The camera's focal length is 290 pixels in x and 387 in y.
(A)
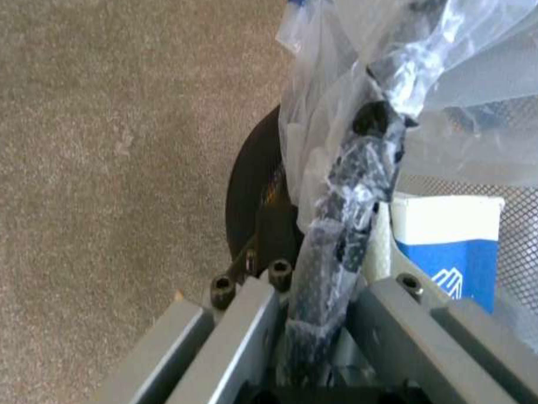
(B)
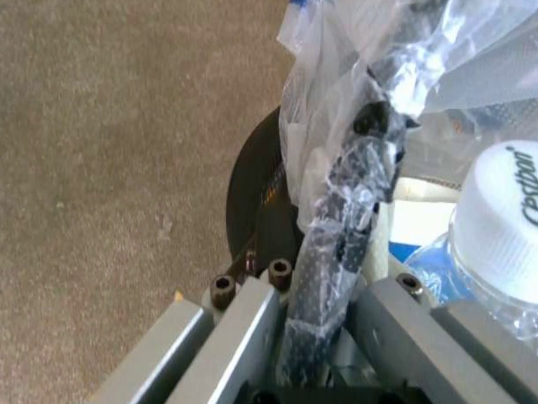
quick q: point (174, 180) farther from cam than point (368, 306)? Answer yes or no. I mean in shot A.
Yes
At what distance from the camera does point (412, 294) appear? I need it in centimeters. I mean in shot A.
It's roughly 9.5 centimetres from the lens.
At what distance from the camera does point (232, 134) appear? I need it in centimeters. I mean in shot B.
Roughly 37.9 centimetres.
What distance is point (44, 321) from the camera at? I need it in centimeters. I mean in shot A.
The depth is 24.3 centimetres.
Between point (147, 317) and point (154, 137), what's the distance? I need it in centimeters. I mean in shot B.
I'd say 15.5 centimetres.
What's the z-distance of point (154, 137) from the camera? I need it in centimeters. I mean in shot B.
Its depth is about 34.1 centimetres.
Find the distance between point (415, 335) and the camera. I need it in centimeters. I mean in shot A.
It's roughly 7.6 centimetres from the lens.
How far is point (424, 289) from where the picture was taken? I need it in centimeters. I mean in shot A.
It's 9.8 centimetres away.
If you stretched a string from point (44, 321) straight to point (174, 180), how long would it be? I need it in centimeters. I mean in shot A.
14.7 centimetres or so.
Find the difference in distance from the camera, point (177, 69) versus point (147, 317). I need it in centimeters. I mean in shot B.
Approximately 6.8 centimetres.
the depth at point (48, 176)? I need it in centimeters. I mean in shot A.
The camera is 25.3 centimetres from point (48, 176).
